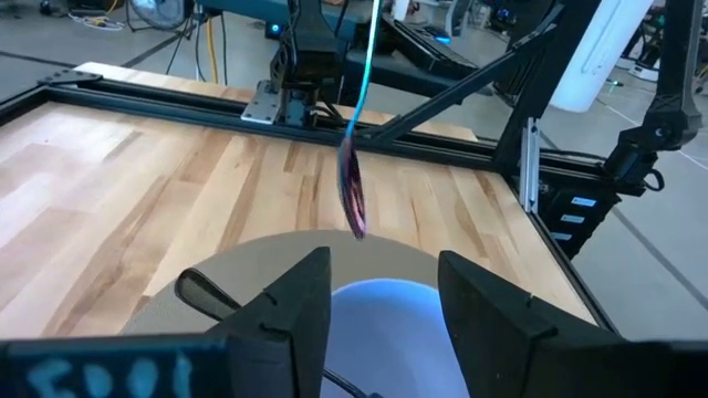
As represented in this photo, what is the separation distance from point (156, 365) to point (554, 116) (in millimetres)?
3955

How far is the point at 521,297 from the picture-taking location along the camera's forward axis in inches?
2.92

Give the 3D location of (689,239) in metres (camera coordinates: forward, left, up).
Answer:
(2.315, -2.171, -0.244)

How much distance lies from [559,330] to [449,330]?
0.123 feet

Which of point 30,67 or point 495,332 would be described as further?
point 30,67

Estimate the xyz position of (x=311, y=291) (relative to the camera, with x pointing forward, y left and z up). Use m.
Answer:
(0.075, 0.010, -0.019)

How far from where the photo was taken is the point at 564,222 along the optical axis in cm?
70.2

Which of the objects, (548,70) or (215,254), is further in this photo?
(548,70)

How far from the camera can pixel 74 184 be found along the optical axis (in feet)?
1.344

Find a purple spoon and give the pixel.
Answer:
(353, 189)

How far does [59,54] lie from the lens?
2.783m

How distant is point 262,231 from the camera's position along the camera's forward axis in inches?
16.17

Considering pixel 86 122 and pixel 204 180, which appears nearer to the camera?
pixel 204 180

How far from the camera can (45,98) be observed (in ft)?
1.774

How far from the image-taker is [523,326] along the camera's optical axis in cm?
6.3

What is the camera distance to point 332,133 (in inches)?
23.60

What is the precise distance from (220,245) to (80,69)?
1.781 ft

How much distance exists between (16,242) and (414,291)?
36.7cm
